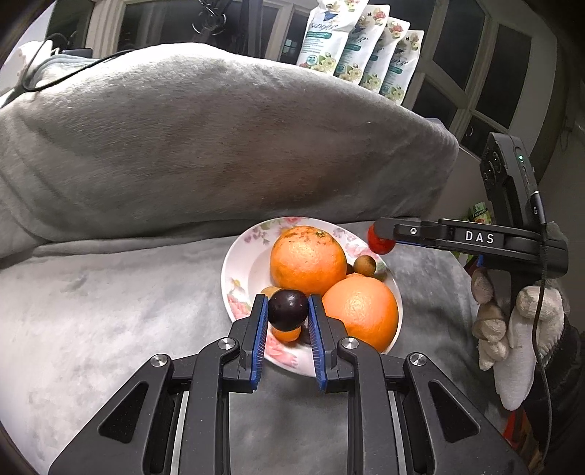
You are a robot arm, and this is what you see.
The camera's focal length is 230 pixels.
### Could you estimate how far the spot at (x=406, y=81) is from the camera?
35.1 centimeters

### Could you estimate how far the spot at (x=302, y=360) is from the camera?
15.3 centimeters

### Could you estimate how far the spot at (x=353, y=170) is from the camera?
26.7 centimeters

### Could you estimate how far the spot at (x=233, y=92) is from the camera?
14.6 centimeters

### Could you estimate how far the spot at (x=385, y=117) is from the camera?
22.6 centimeters

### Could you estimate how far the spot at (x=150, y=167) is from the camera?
15.8 centimeters

